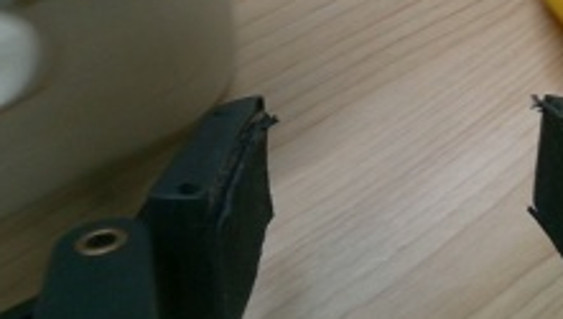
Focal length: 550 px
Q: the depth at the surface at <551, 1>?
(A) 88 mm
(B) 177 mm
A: B
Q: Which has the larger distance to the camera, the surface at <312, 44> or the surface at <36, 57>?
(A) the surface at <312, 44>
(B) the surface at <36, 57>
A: A
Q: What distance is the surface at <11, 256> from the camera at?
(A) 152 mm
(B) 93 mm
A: A
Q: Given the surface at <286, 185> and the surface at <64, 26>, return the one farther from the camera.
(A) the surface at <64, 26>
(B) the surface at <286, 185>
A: B
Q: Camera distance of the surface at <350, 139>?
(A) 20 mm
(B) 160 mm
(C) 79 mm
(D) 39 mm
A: B
